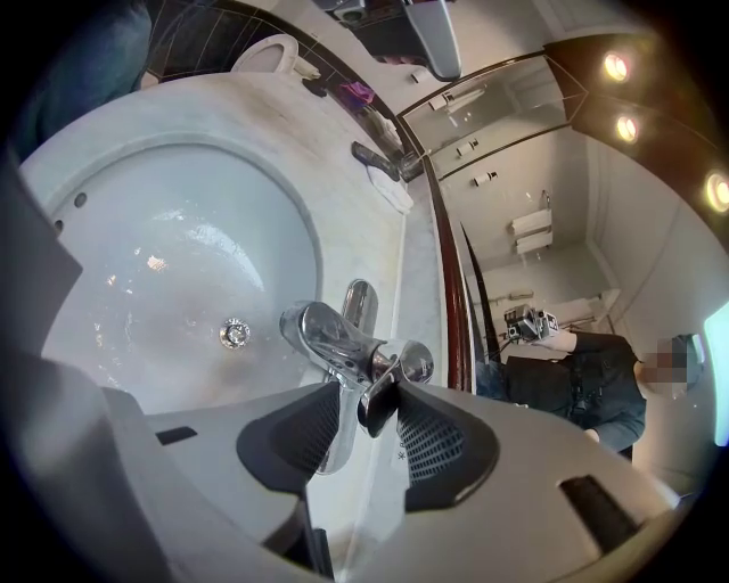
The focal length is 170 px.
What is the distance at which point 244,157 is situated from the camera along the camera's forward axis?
0.191m

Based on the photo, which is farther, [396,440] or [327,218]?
[327,218]

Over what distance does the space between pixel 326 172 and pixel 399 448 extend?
0.483 m

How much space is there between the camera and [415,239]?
426 mm

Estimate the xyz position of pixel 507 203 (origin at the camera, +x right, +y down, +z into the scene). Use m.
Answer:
(1.112, -0.704, 1.037)

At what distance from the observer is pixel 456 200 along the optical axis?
3.947 feet

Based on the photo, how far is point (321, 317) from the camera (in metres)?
0.102

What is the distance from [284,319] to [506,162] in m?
1.566

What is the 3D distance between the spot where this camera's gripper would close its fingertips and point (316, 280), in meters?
0.164

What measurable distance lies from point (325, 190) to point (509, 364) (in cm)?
90.1

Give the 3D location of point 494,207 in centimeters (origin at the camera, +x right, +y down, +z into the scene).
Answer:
(103.5, -68.2, 111.1)

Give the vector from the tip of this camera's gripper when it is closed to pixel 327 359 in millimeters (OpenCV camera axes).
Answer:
(-19, -9, 1)

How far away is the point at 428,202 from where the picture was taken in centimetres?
48.3

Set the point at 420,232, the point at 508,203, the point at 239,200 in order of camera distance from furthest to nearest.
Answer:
the point at 508,203 > the point at 420,232 > the point at 239,200

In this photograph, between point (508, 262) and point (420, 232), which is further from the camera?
point (508, 262)

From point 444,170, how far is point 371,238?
120.5 centimetres

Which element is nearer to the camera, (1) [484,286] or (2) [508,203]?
(2) [508,203]

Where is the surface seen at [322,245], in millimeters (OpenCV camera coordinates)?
(-65, -70, 248)

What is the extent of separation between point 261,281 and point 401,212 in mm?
442

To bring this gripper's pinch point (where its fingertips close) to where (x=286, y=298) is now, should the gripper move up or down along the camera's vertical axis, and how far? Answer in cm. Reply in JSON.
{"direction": "up", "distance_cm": 4.3}

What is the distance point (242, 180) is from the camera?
20.8cm

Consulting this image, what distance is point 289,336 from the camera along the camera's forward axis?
9.4 centimetres

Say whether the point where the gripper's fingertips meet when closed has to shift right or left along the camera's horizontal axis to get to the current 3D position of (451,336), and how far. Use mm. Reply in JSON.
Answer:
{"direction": "right", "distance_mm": 130}

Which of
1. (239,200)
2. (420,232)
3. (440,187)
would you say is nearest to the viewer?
(239,200)

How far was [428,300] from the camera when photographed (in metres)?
0.299

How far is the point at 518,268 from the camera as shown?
1435 millimetres

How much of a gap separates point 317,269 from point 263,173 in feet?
0.601
